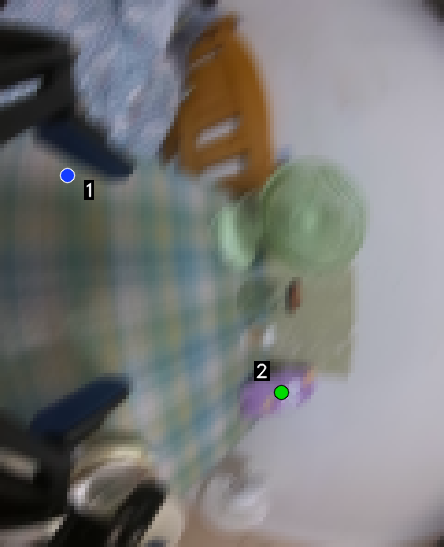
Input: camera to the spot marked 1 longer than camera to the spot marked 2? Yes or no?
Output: no
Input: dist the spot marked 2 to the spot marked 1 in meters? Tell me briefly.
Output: Close to 0.66 m.
